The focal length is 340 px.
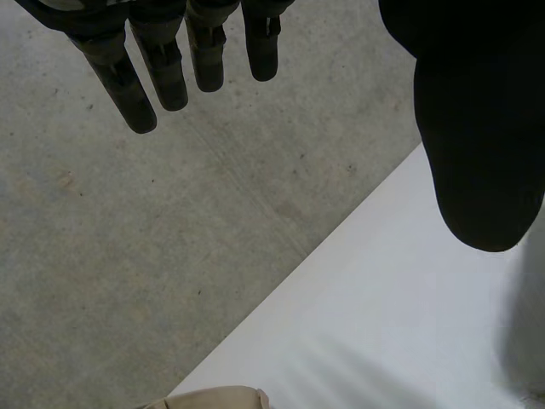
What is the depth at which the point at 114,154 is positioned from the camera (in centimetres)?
61.1

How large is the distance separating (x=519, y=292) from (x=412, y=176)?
1.386 feet

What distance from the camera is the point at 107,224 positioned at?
0.60 m

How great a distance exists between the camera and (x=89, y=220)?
0.59 metres

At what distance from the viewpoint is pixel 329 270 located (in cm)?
56.5

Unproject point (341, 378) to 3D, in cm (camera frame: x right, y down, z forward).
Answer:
(6.8, 17.0, 32.9)

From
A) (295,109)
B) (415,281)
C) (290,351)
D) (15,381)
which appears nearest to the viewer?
(415,281)

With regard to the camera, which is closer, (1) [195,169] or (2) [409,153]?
(1) [195,169]

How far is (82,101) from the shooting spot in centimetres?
60.1

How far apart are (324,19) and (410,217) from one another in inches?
20.61

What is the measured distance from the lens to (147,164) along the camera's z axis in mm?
628

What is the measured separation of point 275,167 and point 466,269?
441 millimetres

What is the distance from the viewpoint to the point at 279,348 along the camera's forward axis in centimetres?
46.3

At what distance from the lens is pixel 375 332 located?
35.3 centimetres

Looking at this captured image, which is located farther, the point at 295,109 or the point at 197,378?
the point at 295,109

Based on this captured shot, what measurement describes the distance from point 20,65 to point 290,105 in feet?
1.64

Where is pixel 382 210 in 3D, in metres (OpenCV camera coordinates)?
(0.205, 0.005, 0.628)

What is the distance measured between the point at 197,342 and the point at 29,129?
0.48 metres

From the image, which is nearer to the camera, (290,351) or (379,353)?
(379,353)

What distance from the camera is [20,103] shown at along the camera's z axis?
571 millimetres

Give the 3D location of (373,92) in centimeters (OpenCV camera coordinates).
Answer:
(23.8, -27.4, 79.3)

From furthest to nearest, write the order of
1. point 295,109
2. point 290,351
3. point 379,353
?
point 295,109, point 290,351, point 379,353

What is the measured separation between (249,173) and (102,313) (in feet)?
1.23
